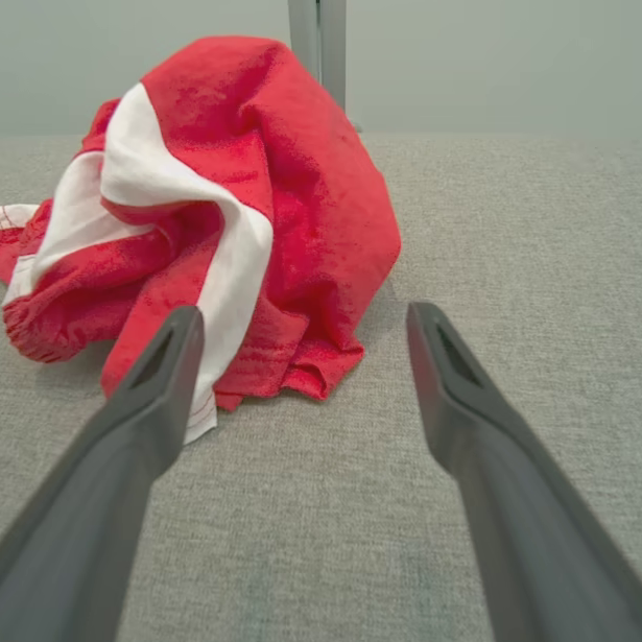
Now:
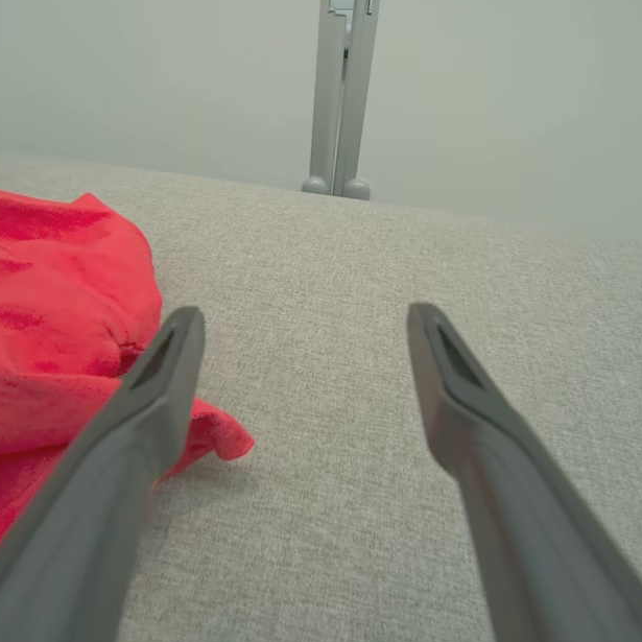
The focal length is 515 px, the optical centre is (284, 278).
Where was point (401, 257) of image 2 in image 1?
[404, 181]
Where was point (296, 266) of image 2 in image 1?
hidden
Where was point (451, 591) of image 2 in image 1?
hidden
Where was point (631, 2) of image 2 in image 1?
out of view
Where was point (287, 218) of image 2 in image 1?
hidden
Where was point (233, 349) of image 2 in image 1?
hidden
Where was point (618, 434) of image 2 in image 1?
out of view
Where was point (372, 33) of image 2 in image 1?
out of view
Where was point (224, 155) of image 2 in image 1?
hidden
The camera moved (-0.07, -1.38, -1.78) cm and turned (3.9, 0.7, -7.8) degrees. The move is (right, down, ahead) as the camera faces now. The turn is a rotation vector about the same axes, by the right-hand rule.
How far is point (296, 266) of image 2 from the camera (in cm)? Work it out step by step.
Same point in image 1: hidden, so can't triangulate
Depth ≈ 32.1 cm
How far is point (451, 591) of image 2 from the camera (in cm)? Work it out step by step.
Same point in image 1: hidden, so can't triangulate
Depth ≈ 17.3 cm
